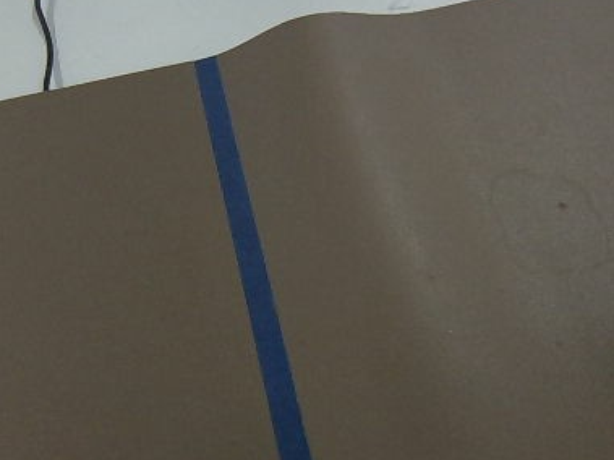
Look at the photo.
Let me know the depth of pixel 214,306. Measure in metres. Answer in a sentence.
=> The distance between the lens and pixel 214,306 is 0.275m.
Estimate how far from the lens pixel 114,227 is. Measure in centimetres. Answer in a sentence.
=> Looking through the camera, pixel 114,227 is about 29.5cm away.
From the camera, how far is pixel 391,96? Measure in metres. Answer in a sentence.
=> Pixel 391,96 has a depth from the camera of 0.319m.
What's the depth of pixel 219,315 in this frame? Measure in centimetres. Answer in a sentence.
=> Pixel 219,315 lies at roughly 27.3cm from the camera.
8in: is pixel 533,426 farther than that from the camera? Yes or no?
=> yes
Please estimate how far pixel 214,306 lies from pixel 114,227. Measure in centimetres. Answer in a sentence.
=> The 3D distance between pixel 214,306 and pixel 114,227 comes to 5.4cm.
